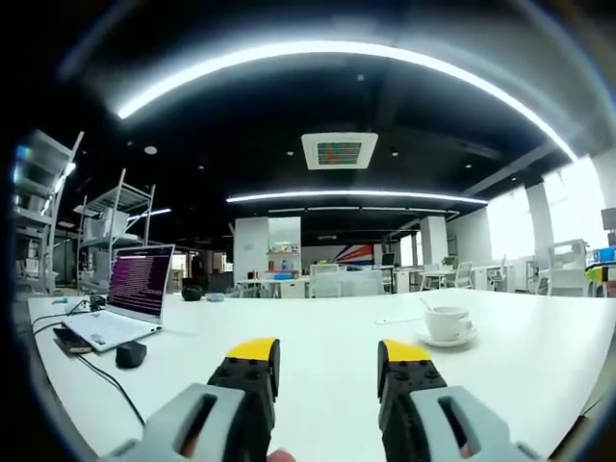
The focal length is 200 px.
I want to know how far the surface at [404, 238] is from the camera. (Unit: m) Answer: ~5.84 m.
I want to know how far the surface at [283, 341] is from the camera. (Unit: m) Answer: ~0.46 m.
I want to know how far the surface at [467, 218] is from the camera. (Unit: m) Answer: ~5.21 m.
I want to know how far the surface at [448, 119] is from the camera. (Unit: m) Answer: ~1.86 m.
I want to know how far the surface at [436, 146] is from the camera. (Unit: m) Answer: ~2.49 m.
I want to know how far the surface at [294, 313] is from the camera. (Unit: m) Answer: ~0.79 m.
